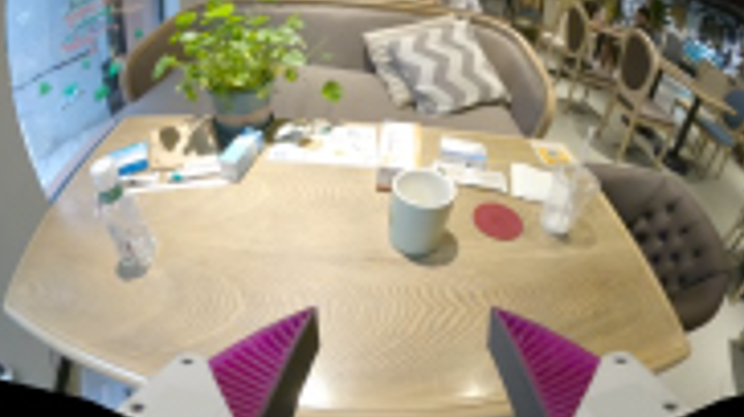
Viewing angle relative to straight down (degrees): 48
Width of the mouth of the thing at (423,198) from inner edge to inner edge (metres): 0.078
